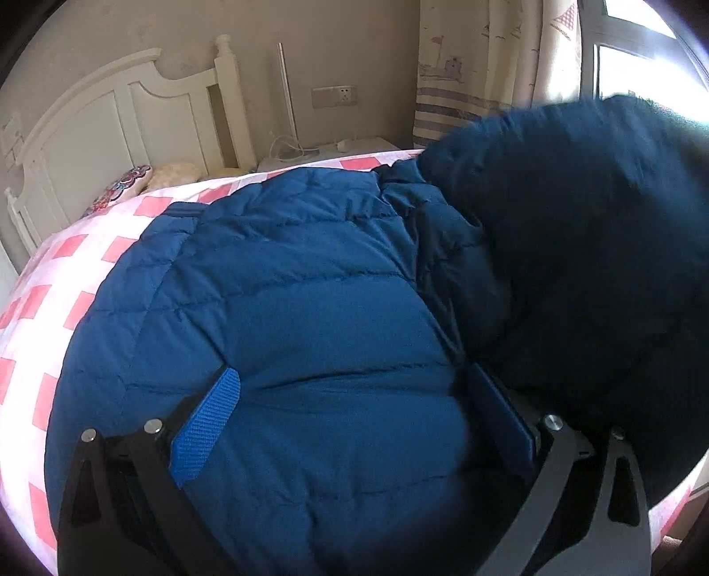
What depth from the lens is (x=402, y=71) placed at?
2.744ft

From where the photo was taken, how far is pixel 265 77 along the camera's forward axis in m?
0.741

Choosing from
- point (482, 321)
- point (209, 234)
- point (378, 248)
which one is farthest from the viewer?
point (209, 234)

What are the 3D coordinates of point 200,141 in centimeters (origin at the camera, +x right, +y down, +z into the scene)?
(-57.8, -57.4, 80.4)

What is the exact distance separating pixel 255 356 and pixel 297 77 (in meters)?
1.078

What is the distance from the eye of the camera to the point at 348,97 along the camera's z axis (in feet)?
2.900

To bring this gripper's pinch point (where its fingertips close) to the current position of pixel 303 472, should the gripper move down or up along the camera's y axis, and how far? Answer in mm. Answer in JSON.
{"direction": "down", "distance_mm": 29}

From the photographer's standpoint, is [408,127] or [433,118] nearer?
[433,118]

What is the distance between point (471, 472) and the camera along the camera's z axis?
0.079m

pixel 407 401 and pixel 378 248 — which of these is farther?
pixel 378 248

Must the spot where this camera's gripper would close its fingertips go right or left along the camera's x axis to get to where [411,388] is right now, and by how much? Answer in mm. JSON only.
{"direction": "right", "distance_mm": 24}

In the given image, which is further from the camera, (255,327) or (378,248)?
(378,248)

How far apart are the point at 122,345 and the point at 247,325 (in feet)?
0.264

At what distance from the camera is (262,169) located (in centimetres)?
87.7

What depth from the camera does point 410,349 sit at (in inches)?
4.42

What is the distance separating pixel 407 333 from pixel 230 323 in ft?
0.269

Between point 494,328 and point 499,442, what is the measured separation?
0.052 meters

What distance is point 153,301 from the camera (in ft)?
0.435

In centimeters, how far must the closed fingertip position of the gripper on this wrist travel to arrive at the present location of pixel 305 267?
5.3

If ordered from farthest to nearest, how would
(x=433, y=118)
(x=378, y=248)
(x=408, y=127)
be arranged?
(x=408, y=127) > (x=433, y=118) > (x=378, y=248)

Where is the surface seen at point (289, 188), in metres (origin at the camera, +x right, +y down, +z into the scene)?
(-0.048, -0.078, 0.192)

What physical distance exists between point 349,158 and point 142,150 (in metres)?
0.941

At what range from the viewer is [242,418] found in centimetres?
9.6

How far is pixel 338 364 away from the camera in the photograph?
0.108 m

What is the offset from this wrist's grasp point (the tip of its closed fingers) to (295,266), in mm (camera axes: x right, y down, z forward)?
(-28, -48, 6)

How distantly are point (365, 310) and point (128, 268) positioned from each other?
18.1 cm

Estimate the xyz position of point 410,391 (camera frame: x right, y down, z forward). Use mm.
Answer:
(23, 40, 103)
